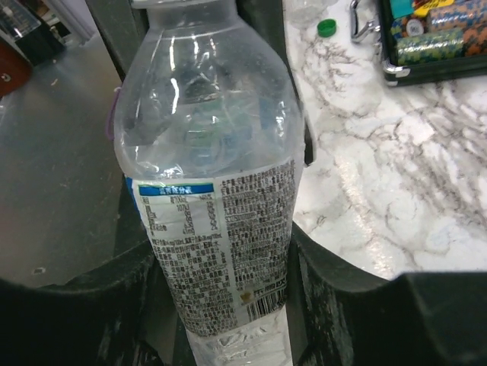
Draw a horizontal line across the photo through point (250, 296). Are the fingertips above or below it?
above
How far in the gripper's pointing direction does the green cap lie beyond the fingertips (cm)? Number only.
42.0
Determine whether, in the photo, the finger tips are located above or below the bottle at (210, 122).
below
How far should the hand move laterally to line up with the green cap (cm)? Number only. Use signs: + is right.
+14.2
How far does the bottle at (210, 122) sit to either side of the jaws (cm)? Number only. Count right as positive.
-0.3
